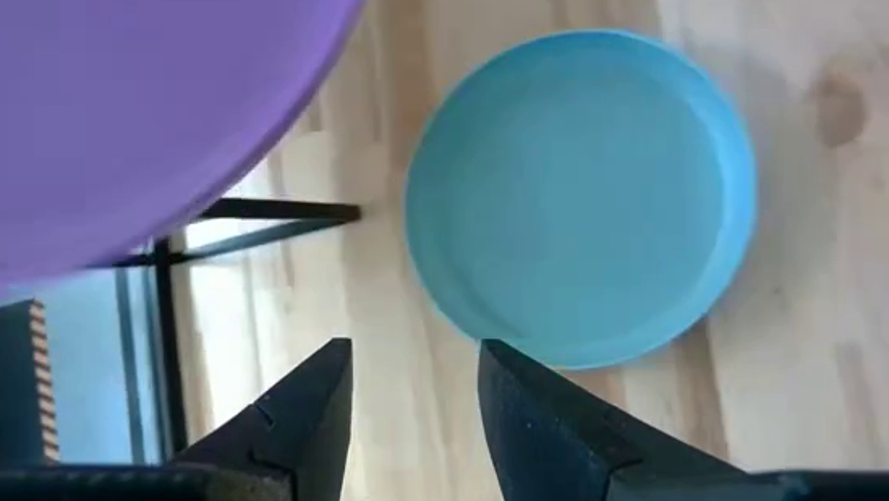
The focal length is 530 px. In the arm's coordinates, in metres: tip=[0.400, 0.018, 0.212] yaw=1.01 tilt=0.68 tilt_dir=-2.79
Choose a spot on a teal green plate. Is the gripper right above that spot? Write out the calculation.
Teal green plate: at (583, 195)
Going straight down, the gripper lands at: (603, 320)
Gap right in the image ≈ -0.008 m
Gap up in the image ≈ 0.071 m
Image right, in the arm's axes = (cos(yaw), sin(yaw)) = (cos(1.01), sin(1.01)) = (0.532, 0.847)
Image up, in the arm's axes = (-sin(yaw), cos(yaw)) = (-0.847, 0.532)
Move = gap right × image right + gap up × image up = -0.008 × (0.532, 0.847) + 0.071 × (-0.847, 0.532) = (-0.064, 0.031) m
Goal = tip + move = (0.400, 0.018) + (-0.064, 0.031) = (0.336, 0.049) m
Length of the move = √((-0.064)² + 0.031²) = 0.071 m
Lined up (within 0.02 m)? 0.071 ≥ 0.02, so no
